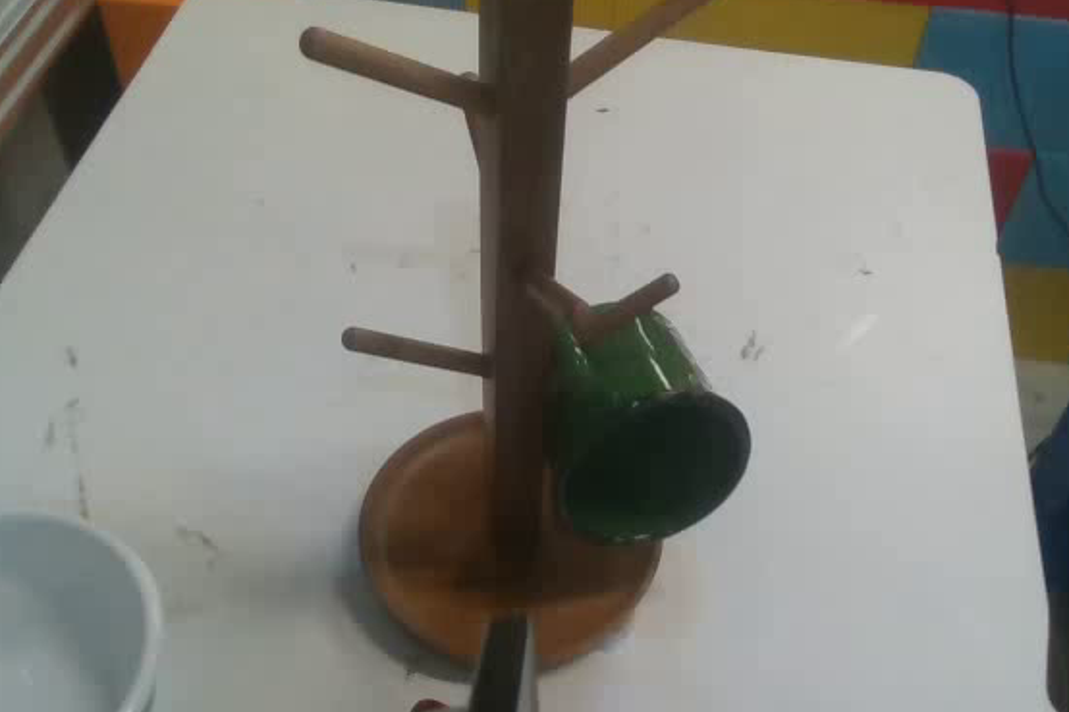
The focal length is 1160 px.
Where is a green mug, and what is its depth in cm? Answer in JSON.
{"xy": [647, 448], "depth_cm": 49.9}
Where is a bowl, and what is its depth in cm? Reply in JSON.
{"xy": [56, 602], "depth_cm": 52.7}
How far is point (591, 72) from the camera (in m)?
0.38
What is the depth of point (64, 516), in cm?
51.8
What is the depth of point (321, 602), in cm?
56.4
